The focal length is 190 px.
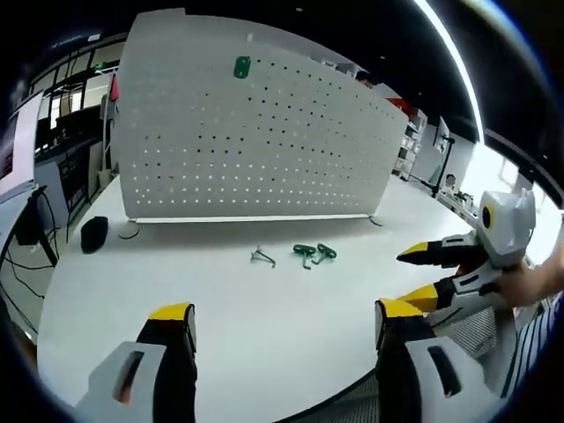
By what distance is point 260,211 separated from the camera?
0.42 meters

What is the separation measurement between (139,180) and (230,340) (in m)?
0.32

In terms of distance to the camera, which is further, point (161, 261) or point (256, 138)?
point (256, 138)

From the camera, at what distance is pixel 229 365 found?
156 mm

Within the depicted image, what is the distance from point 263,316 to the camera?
227mm

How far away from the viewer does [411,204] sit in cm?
93.8

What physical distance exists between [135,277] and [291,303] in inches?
9.78

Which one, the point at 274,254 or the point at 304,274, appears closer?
the point at 304,274

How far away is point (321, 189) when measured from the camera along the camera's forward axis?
0.45m

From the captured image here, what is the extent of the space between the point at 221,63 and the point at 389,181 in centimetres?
143.9

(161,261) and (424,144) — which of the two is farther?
(424,144)

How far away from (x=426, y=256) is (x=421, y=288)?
0.220 ft

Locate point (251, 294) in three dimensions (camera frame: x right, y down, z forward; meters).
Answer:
(-0.047, 0.114, 0.255)

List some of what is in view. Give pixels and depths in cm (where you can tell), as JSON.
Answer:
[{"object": "upright white pegboard", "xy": [246, 140], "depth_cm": 32.1}, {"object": "white table", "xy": [219, 300], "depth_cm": 23.2}, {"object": "black computer mouse", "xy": [92, 233]}]

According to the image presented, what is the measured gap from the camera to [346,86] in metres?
0.32

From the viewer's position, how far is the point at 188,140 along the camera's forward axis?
0.911ft

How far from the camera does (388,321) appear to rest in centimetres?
7.1

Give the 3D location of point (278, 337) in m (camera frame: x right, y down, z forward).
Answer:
(-0.006, 0.154, 0.203)
